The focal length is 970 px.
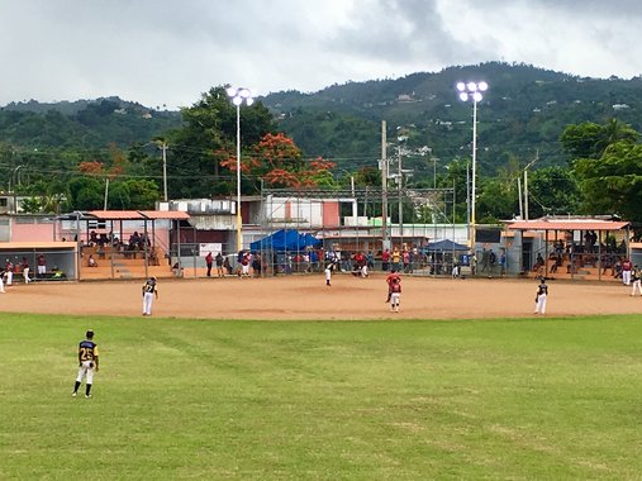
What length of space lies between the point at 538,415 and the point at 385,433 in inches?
135

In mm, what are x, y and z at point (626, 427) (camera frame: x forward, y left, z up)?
(17890, -5569, -3410)

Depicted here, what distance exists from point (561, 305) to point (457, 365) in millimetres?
19832

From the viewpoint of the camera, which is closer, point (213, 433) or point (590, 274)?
point (213, 433)

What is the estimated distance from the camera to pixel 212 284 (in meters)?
57.9

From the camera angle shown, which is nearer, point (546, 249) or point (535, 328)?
point (535, 328)

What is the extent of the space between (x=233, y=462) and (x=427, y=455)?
3.11 m

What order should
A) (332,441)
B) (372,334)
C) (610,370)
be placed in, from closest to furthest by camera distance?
(332,441)
(610,370)
(372,334)

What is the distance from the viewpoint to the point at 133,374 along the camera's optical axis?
23.5 m

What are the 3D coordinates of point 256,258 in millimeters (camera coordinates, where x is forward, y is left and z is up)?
(65851, 4382, -1246)

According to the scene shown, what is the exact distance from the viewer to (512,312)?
41144 millimetres

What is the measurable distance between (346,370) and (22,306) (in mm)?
22055

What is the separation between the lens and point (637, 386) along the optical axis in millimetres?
22227

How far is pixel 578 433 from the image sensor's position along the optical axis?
56.7ft

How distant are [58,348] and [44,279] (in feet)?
104

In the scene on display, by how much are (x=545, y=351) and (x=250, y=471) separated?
16.1 meters

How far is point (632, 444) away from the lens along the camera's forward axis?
16.5m

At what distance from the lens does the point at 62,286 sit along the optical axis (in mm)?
54912

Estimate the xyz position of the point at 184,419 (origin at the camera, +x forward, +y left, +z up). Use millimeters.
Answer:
(17944, 2532, -3317)

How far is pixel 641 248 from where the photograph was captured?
2352 inches

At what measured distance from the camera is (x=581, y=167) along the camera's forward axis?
231ft

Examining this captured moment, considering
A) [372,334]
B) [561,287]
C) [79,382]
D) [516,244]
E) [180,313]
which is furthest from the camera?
[516,244]

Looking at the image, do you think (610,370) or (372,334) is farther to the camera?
(372,334)
